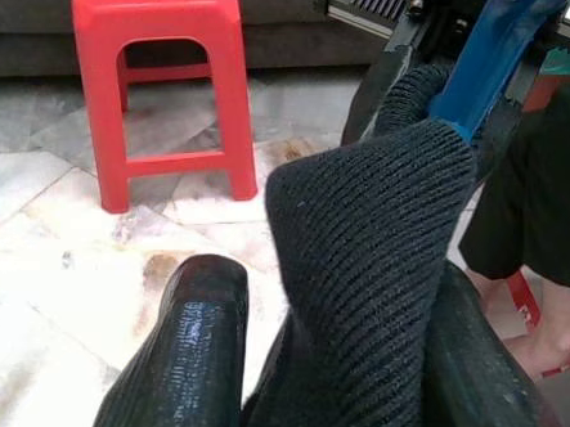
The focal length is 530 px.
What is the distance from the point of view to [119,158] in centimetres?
101.6

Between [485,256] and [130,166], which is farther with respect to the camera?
[130,166]

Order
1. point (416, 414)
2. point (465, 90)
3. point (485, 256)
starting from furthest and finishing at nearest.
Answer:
point (485, 256), point (465, 90), point (416, 414)

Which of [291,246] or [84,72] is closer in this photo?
[291,246]

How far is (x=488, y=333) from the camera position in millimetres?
69

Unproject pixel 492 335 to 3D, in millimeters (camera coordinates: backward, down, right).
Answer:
(-69, 16, 28)

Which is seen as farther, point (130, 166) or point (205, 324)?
point (130, 166)

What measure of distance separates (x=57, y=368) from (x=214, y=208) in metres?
0.449

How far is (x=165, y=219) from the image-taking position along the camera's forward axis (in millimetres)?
1087

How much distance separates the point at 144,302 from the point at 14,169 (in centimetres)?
46.9

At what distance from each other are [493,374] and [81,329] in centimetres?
94.9

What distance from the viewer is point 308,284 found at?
67 mm

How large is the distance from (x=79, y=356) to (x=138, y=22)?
0.576m

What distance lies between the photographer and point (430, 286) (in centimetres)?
6.6

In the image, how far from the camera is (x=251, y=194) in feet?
3.845

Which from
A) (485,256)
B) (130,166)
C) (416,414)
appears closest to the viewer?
(416,414)

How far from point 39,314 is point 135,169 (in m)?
0.332

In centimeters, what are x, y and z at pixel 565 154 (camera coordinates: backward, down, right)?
(-60.2, -6.5, 31.7)

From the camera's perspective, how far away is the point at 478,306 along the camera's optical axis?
7.5cm

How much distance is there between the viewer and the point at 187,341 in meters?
0.066

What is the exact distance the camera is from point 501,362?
0.207 feet

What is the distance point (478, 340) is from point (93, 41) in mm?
926

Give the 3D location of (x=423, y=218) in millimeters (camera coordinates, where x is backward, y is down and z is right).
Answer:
(-68, 1, 18)
